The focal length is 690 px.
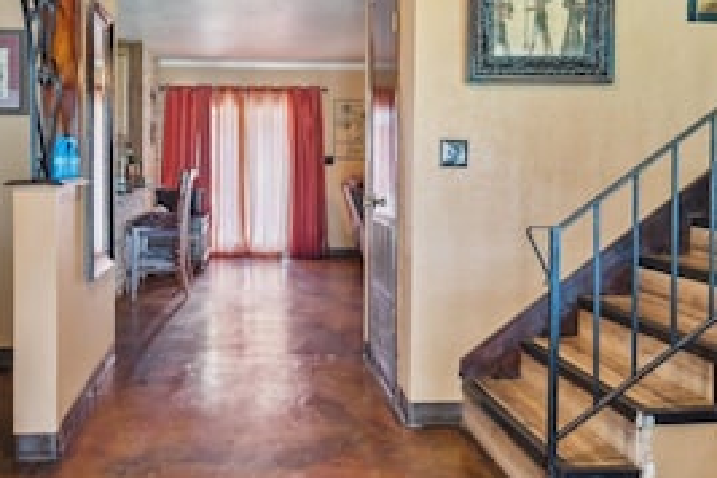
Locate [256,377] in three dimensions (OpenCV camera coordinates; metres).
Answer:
(-0.56, 0.71, 3.65)

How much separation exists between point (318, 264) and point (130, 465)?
5.27 m

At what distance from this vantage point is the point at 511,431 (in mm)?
2593

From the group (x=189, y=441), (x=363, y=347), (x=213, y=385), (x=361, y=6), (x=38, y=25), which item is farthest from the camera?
(x=361, y=6)

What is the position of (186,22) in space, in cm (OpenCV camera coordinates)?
(-154, -192, 576)

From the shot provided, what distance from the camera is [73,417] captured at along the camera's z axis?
2.77 metres

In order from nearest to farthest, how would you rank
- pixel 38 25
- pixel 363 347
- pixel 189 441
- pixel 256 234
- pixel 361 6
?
pixel 38 25 → pixel 189 441 → pixel 363 347 → pixel 361 6 → pixel 256 234

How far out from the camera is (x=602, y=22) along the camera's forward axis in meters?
3.06

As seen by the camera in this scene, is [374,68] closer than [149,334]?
Yes

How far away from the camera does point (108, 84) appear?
3.34 meters

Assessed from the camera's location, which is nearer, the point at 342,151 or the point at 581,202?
the point at 581,202

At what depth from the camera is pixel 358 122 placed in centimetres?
838

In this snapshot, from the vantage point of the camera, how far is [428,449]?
288 centimetres

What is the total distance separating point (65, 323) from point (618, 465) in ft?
6.64

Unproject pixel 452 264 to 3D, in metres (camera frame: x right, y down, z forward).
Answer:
(0.39, 0.10, 3.09)

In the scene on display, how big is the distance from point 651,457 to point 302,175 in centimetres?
620

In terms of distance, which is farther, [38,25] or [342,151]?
[342,151]

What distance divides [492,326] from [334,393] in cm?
86

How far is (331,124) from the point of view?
8310mm

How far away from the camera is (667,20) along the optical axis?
10.3ft

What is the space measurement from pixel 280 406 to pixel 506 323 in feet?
3.56

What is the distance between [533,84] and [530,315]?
1011 mm

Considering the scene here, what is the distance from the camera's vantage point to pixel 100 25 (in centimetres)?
320
